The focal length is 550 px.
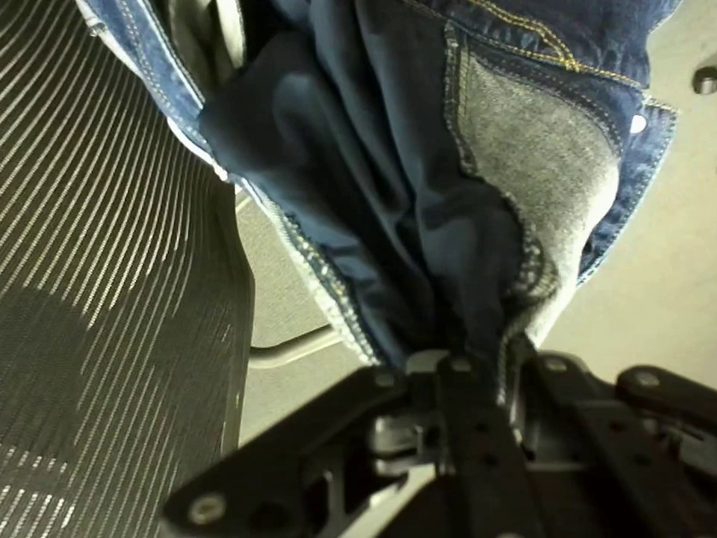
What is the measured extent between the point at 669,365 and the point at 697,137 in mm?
1118

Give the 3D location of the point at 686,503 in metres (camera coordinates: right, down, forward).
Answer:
(0.046, 0.033, 0.075)

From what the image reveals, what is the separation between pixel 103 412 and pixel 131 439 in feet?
0.113

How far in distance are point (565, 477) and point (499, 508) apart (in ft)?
0.077

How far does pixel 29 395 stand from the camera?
1.272 ft

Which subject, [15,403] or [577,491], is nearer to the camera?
[577,491]

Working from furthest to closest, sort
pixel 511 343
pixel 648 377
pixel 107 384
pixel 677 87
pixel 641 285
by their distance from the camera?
pixel 641 285 → pixel 677 87 → pixel 107 384 → pixel 511 343 → pixel 648 377

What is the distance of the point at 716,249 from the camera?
5.637 ft

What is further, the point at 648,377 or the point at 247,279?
the point at 247,279

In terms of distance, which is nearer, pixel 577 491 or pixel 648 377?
pixel 577 491

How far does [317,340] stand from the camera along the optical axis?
623 mm

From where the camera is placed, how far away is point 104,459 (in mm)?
426

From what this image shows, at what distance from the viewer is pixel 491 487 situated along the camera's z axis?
0.265ft

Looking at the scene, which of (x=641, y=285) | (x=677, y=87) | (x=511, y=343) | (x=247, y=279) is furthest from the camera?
(x=641, y=285)

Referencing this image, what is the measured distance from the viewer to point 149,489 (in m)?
0.454

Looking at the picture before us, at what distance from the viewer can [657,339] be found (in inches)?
79.49

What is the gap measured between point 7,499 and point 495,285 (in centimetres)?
36.4

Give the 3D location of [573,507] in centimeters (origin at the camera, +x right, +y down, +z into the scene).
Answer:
(3.4, 3.8, 8.6)

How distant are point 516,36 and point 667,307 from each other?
2010mm

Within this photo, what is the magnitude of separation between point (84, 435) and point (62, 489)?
0.040 metres

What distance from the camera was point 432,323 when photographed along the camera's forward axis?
0.157 metres

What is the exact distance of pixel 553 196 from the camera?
0.163 m

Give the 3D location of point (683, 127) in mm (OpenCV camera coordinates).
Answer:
(817, -357, 1360)
